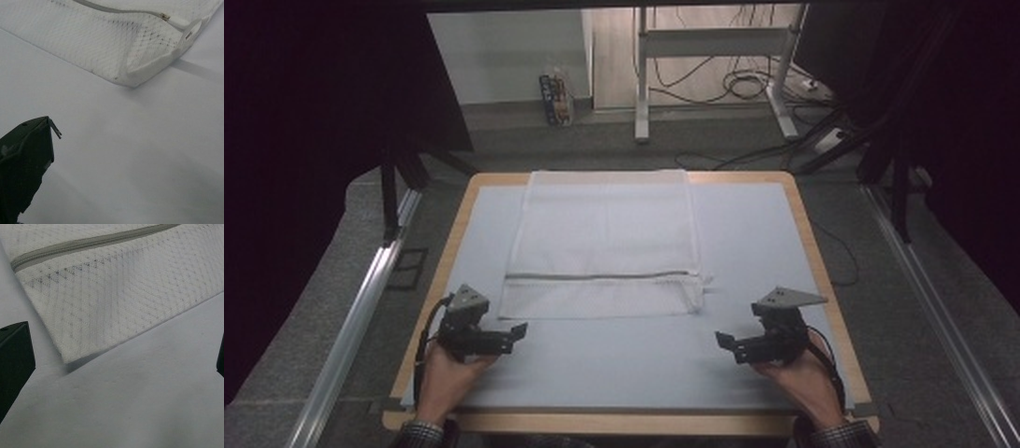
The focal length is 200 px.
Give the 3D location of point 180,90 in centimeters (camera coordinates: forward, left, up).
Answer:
(16.7, -5.8, 1.9)

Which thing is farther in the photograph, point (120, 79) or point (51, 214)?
point (120, 79)

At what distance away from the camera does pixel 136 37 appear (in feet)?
0.614

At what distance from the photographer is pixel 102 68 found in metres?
0.198

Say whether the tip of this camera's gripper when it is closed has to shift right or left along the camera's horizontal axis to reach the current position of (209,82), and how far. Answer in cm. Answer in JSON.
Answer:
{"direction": "right", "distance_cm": 6.3}

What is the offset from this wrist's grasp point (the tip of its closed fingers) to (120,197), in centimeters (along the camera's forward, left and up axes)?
(2.3, 1.4, -5.0)

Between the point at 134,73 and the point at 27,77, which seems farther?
the point at 27,77

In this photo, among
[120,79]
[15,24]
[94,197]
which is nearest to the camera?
[94,197]

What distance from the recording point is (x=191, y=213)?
119 mm

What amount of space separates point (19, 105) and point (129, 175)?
0.124 m

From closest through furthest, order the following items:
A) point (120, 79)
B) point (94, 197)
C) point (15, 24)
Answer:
point (94, 197)
point (120, 79)
point (15, 24)

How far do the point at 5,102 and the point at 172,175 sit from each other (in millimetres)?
167

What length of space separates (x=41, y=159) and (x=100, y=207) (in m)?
0.068

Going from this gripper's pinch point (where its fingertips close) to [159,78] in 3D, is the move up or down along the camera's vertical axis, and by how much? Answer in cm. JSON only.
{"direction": "up", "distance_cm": 3.6}

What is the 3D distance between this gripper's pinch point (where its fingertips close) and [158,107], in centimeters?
5.6

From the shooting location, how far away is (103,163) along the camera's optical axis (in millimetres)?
148

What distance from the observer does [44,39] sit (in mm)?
244

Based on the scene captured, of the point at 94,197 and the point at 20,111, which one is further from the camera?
the point at 20,111

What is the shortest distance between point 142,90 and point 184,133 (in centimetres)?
5.4

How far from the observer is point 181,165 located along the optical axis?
13.5 cm

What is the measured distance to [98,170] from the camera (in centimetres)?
14.7

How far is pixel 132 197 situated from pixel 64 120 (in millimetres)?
86

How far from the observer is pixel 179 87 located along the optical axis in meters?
0.168

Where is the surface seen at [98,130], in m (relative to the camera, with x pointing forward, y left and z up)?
(0.165, 0.010, -0.015)

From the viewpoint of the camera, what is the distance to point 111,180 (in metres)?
0.141

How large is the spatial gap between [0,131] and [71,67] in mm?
88

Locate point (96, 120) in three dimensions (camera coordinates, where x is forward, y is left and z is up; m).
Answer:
(0.170, 0.012, -0.007)
